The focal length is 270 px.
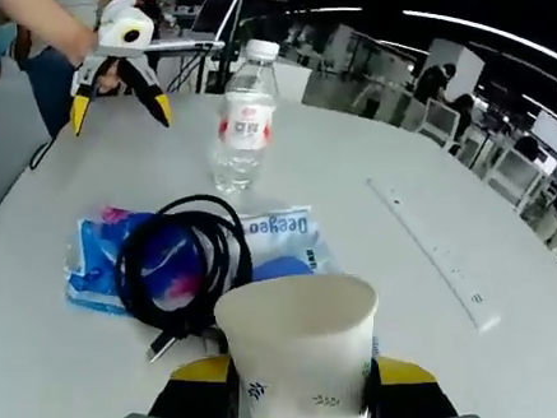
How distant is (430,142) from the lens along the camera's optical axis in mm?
900

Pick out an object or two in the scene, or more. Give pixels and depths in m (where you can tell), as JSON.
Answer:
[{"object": "long white power strip", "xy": [436, 263], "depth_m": 0.295}, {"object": "coiled black cable", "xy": [181, 263]}, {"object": "white table", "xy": [532, 377]}, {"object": "white paper cup", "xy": [296, 330], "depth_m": 0.068}, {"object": "clear water bottle", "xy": [244, 120]}]

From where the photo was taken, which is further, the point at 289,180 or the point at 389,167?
the point at 389,167

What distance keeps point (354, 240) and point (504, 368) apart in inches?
9.35

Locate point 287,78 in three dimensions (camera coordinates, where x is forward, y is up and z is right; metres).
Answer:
(1.926, 1.025, 0.054)

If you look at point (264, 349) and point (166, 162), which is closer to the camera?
point (264, 349)

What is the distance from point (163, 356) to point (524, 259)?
0.634 metres

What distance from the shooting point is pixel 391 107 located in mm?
3800

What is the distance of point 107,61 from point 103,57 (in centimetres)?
1.6

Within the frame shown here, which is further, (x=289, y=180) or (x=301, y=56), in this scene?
(x=301, y=56)

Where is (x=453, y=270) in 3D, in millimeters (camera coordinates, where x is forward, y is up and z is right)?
(290, -75, 227)

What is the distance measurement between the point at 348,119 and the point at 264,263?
0.682 meters

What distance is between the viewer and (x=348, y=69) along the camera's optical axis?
15.166 ft

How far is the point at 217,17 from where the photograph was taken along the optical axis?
1.773ft

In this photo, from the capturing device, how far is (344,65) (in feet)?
15.077

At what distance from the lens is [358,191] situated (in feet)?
1.292

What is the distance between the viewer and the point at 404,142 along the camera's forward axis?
2.460 feet

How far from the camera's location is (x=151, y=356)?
144 millimetres
